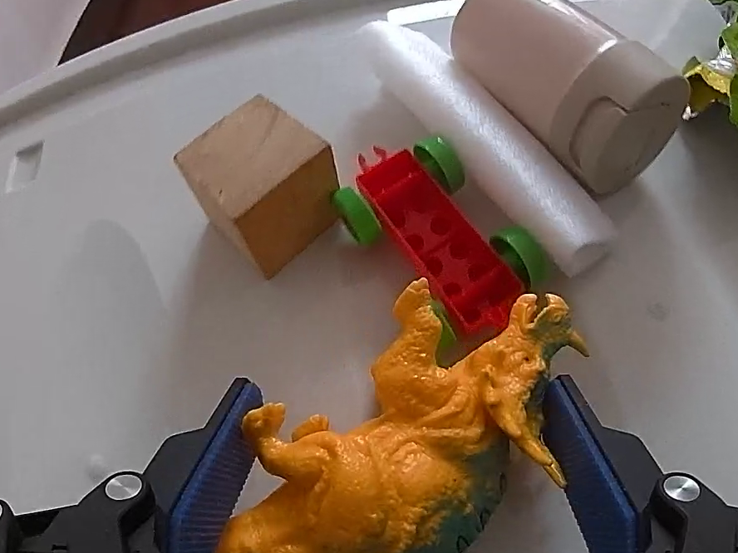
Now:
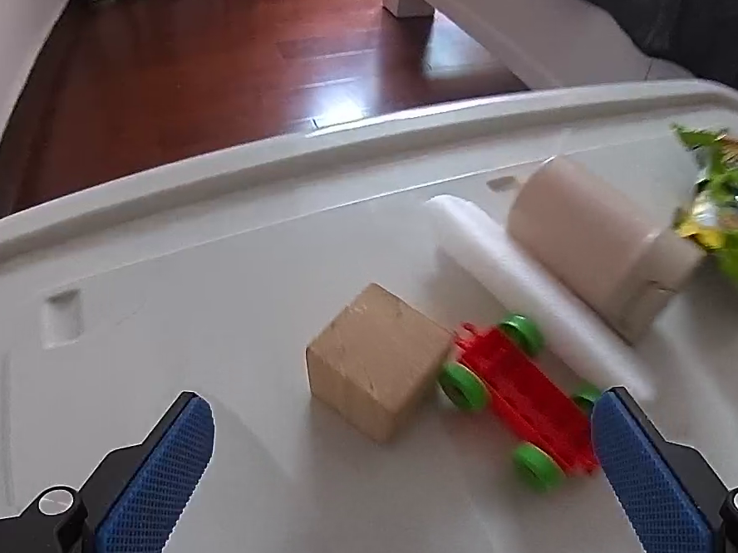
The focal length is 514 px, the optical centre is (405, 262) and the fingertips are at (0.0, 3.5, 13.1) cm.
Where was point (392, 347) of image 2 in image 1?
[255, 154]
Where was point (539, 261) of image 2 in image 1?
[482, 86]
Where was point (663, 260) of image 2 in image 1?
[617, 72]
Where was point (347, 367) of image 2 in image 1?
[204, 174]
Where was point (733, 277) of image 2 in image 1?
out of view
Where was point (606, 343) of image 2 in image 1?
[547, 176]
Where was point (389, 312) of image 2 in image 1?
[264, 121]
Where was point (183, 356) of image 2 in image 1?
[108, 190]
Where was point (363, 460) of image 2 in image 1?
[242, 292]
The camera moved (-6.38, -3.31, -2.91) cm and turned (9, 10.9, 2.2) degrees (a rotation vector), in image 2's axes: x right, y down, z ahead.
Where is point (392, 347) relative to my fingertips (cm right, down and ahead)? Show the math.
Match in image 1: (255, 154)
Lens distortion: small
With the camera's turn undone = (255, 154) rotated by (-9, -10.9, -2.2) degrees = (143, 239)
Disparity in x = 143 - 392 = -249 px
Pixels from centre = 143 - 405 = -262 px
Depth = (focal length · move right - pixels from centre · move ahead) / disparity = (514 · (-6.38) - (-262) · (-2.91)) / (-249) = (-3279.32 - 762.42) / (-249) = -4041.74 / (-249) = 16.2 cm
Right of the camera = (x - centre x) · depth / focal length = (392 - 405) · 16.2 / 514 = -0.4 cm
Down from the camera = (y - centre y) · depth / focal length = (347 - 262) · 16.2 / 514 = 2.7 cm
Offset = (right, down, depth) - fingertips = (-0.4, 2.7, 16.2) - (0.0, 3.5, 13.1) = (-0.4, -0.8, 3.1) cm
Between the fingers? no
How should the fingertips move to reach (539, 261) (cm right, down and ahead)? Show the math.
Match in image 1: (482, 86)
Lens distortion: small
With the camera's turn undone = (482, 86) rotated by (-9, -10.9, -2.2) degrees = (377, 173)
Disparity in x = 377 - 539 = -162 px
Pixels from centre = 377 - 405 = -28 px
Depth = (focal length · move right - pixels from centre · move ahead) / disparity = (514 · (-6.38) - (-28) · (-2.91)) / (-162) = (-3279.32 - 81.48) / (-162) = -3360.8 / (-162) = 20.7 cm
Right of the camera = (x - centre x) · depth / focal length = (539 - 405) · 20.7 / 514 = 5.4 cm
Down from the camera = (y - centre y) · depth / focal length = (261 - 262) · 20.7 / 514 = 0.0 cm
Offset = (right, down, depth) - fingertips = (5.4, 0.0, 20.7) - (0.0, 3.5, 13.1) = (5.4, -3.5, 7.6) cm
Between the fingers? no
